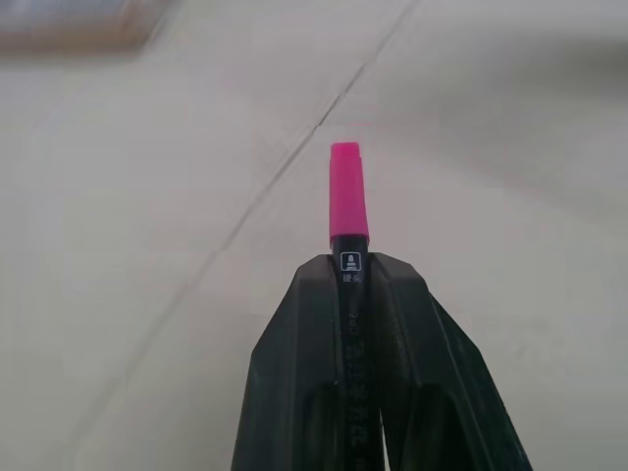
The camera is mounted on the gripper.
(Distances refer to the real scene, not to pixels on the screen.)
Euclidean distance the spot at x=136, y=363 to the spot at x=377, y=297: 16cm
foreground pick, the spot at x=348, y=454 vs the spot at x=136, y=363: the spot at x=348, y=454
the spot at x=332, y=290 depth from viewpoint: 7cm
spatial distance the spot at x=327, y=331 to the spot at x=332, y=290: 1cm
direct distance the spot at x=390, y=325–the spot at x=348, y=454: 2cm
